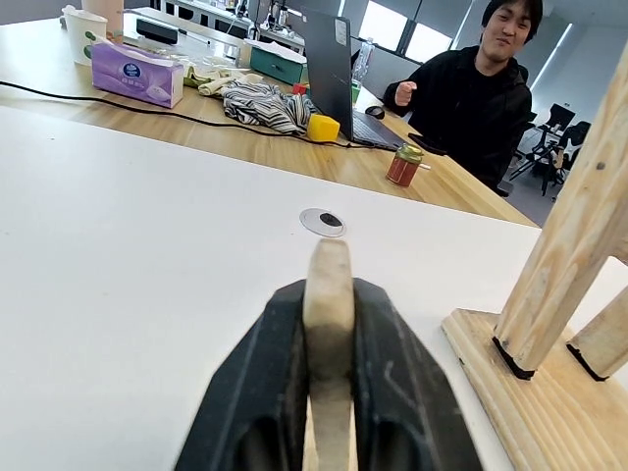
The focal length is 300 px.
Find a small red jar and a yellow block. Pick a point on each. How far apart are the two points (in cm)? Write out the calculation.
Small red jar: at (402, 168), depth ≈ 56.3 cm
Yellow block: at (323, 127), depth ≈ 61.7 cm
Difference across the image ≈ 18.2 cm
Depth difference = 61.7 - 56.3 = 5.4 cm
Distance = √(difference across the image² + depth difference²) = √(18.2² + 5.4²) = 19.0 cm
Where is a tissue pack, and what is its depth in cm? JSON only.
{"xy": [137, 74], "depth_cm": 49.3}
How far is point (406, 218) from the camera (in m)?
0.45
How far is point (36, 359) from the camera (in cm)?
16.0
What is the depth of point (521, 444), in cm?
18.7
